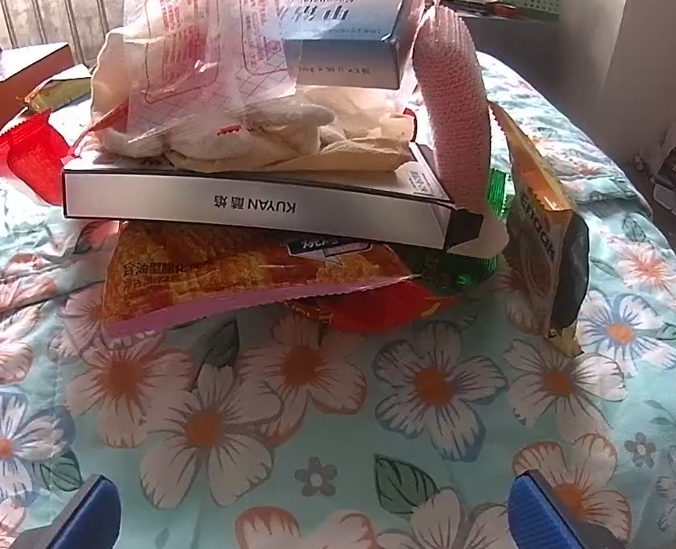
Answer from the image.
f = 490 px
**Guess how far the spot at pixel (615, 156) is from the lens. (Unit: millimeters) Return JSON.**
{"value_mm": 1403}

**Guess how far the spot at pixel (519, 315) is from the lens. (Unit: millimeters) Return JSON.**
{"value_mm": 259}

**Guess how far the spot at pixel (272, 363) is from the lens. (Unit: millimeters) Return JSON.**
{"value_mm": 230}

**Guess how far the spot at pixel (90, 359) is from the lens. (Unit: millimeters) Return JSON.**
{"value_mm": 229}

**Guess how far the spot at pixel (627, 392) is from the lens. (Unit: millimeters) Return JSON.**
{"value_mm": 215}

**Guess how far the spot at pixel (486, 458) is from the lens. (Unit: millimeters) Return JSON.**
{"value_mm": 197}

